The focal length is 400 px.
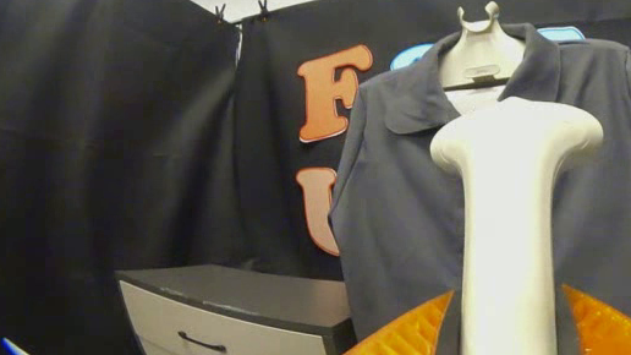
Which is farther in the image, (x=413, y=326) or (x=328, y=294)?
(x=328, y=294)

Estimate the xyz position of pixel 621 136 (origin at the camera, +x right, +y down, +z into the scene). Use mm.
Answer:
(342, -48, 354)

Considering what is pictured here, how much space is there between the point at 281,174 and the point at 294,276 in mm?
415

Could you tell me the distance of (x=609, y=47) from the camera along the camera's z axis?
389 mm

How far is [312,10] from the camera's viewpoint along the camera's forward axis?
1493 millimetres

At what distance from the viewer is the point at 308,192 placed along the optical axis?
1.372 metres

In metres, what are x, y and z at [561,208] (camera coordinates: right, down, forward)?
(0.268, 0.047, 0.383)

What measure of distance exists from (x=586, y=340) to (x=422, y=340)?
0.157ft

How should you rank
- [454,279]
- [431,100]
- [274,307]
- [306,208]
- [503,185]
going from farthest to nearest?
[306,208] → [274,307] → [431,100] → [454,279] → [503,185]

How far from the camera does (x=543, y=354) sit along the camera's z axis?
0.290 feet

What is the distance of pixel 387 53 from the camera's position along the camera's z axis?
1.263 metres

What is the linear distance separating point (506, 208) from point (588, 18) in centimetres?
115.9

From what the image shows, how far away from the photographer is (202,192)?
4.669 feet

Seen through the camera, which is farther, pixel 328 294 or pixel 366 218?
pixel 328 294

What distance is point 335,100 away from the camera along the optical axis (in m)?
1.341

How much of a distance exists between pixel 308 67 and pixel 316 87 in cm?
10.0

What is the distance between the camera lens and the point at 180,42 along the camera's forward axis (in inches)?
54.64

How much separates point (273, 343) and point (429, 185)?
1.244ft

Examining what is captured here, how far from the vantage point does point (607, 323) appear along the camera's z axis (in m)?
0.090

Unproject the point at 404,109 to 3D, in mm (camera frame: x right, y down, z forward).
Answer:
(118, -104, 521)

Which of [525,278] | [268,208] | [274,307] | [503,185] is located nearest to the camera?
[525,278]

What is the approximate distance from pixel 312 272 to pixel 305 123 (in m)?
0.584

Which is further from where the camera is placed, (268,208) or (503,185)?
(268,208)
